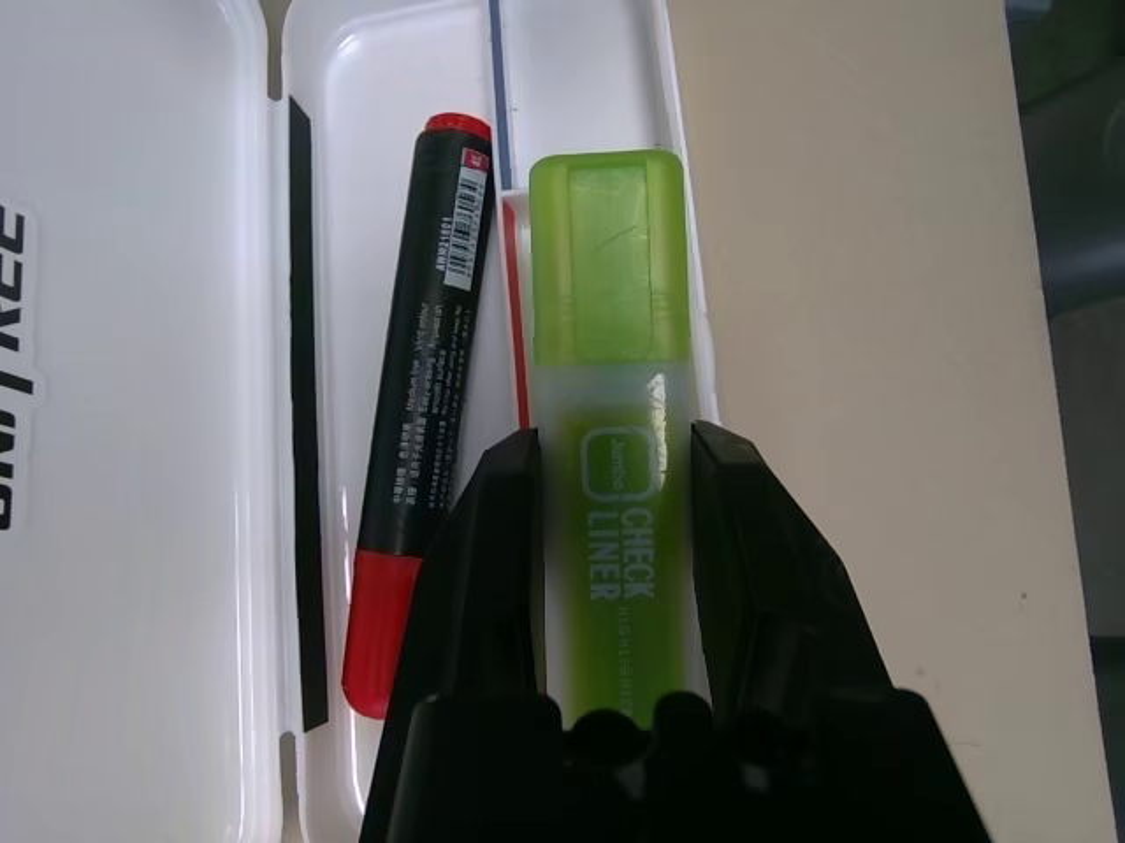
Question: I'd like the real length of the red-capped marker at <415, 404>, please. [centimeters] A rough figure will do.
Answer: approx. 13 cm

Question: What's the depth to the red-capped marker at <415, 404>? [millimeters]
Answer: approx. 139 mm

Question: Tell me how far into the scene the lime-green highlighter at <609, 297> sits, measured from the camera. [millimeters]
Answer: approx. 107 mm

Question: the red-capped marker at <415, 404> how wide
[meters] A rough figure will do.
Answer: approx. 0.02 m

